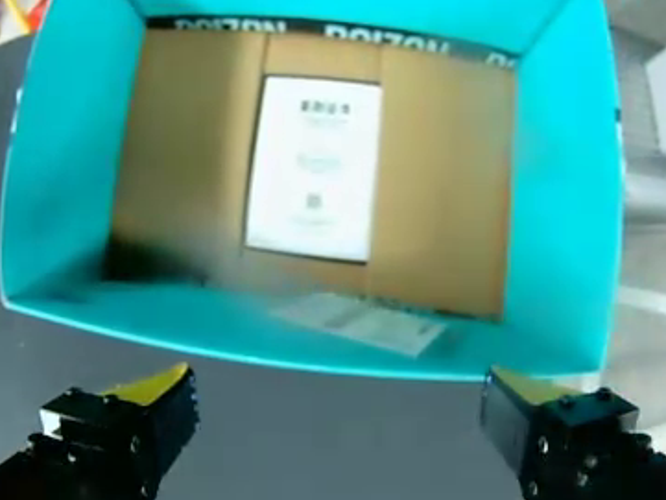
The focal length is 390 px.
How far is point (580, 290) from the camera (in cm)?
22.8
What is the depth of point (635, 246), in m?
0.415
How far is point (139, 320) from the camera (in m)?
0.218
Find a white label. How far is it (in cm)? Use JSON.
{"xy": [314, 165], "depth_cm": 34.3}
